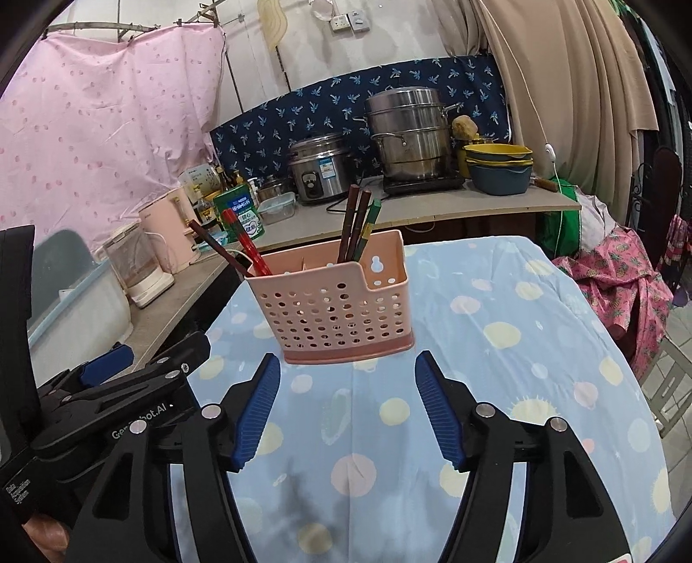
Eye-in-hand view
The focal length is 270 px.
I'd like the distance from the camera to the point at (495, 404).
241 mm.
I'd like the distance from the camera to the point at (546, 409).
211 mm.
I'd like the distance from the camera to the point at (445, 195).
778 mm.
I'd like the distance from the camera to the point at (241, 230).
314 mm.
I'd like the distance from the camera to the point at (284, 232).
819 mm.
I'd like the distance from the camera to the point at (143, 137).
704 mm.
What is the distance between the point at (460, 459) and the point at (143, 137), measured point to point?
1253 mm.
